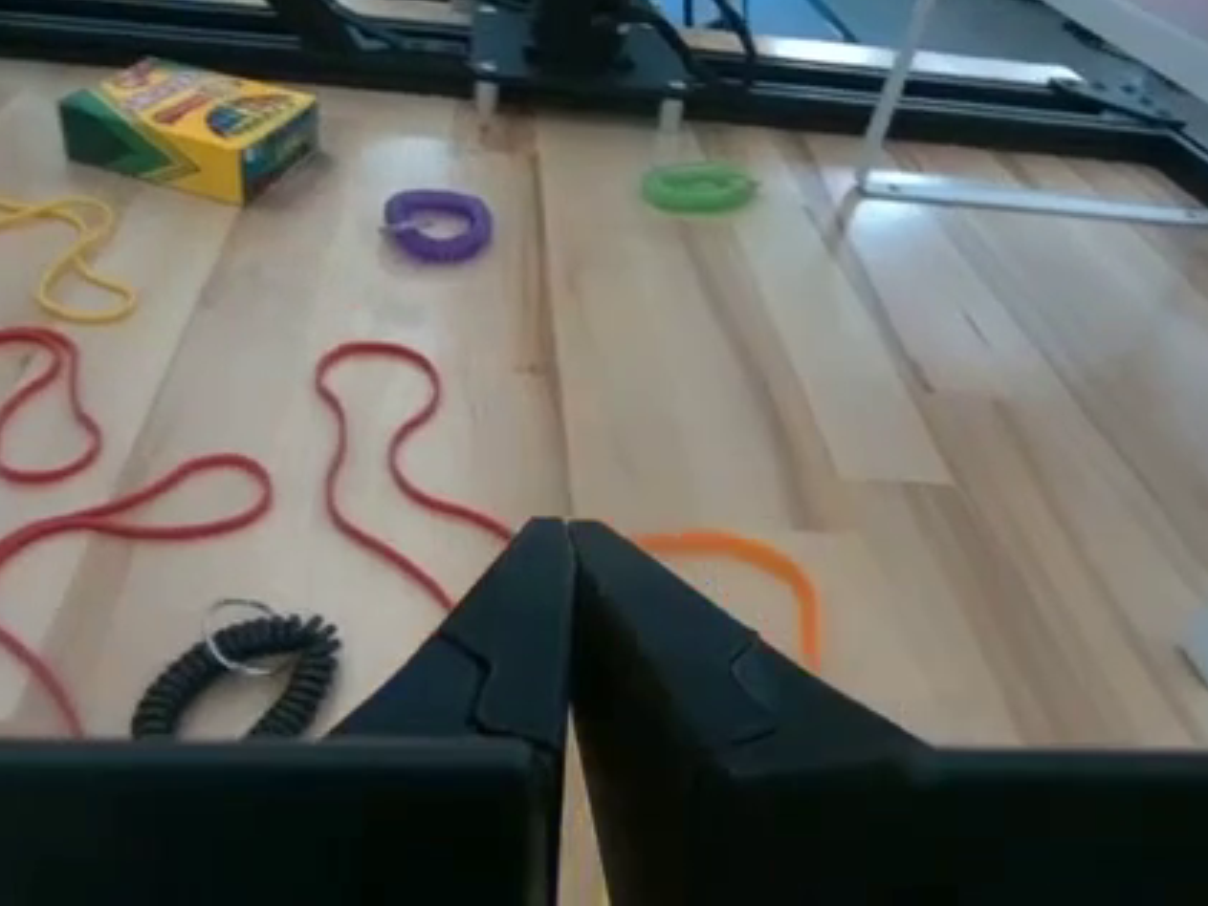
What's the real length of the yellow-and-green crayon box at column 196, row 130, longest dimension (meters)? I'd put the yellow-and-green crayon box at column 196, row 130 at 0.112 meters.
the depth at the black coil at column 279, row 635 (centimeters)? Approximately 23.2 centimeters.
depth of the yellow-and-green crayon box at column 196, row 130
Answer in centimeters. 41.4 centimeters from the camera.
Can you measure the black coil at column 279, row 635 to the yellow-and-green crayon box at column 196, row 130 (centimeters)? Looks like 26.8 centimeters.
